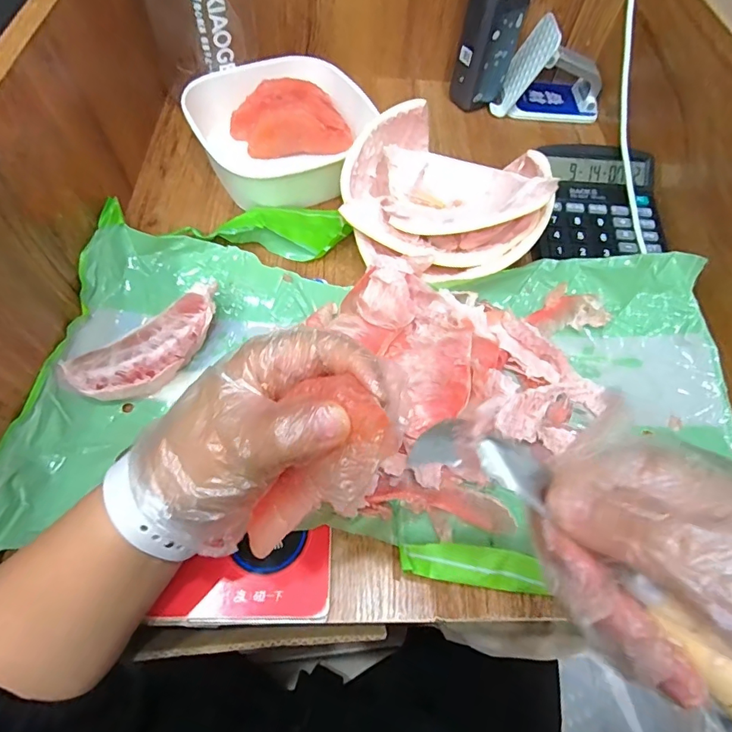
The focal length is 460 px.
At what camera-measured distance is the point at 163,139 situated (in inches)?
19.02

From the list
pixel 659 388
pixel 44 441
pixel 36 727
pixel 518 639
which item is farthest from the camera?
pixel 518 639

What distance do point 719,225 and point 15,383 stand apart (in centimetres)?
51.7

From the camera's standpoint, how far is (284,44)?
531mm

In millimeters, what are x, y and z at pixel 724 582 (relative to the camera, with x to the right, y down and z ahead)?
(102, 62, 130)

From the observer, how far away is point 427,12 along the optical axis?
20.12 inches

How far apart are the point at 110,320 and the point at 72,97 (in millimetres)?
163

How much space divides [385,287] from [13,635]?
0.284m

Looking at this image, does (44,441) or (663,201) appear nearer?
(44,441)

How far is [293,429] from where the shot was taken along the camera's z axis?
0.534 ft

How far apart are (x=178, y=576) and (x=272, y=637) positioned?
67mm

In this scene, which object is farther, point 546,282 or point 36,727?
point 546,282

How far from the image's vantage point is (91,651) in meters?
0.212

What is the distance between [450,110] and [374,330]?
0.367m

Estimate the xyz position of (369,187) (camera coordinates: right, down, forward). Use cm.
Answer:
(0.3, -16.1, 41.2)

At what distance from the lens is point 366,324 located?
32.4cm

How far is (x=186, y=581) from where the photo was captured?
27.4 cm

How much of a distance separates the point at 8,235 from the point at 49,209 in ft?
0.157

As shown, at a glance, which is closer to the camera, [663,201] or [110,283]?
[110,283]

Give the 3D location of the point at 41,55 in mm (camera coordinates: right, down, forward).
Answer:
(-213, -204, 301)

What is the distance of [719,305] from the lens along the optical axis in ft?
1.186

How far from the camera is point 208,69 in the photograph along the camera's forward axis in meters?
0.458

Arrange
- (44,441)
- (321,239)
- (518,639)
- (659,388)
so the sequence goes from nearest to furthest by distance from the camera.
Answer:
(44,441) → (659,388) → (321,239) → (518,639)
